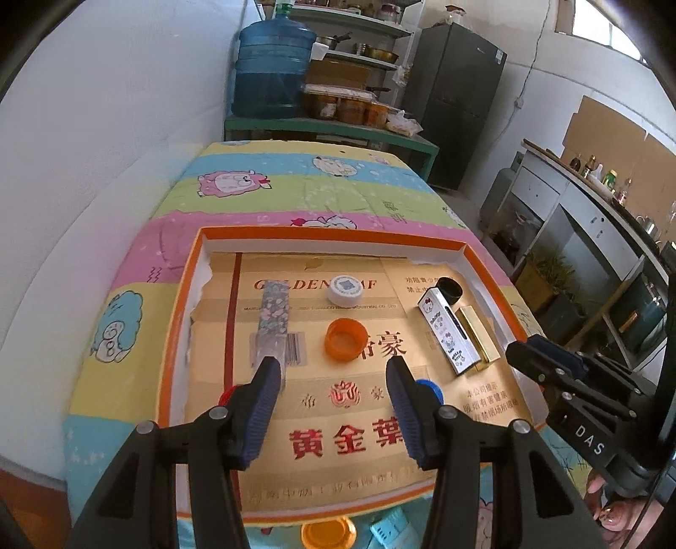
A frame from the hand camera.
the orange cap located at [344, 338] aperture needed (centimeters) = 3.1
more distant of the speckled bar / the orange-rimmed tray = orange-rimmed tray
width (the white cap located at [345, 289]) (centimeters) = 2.9
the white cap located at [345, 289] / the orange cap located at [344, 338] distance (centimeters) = 4.5
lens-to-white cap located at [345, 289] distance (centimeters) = 21.8
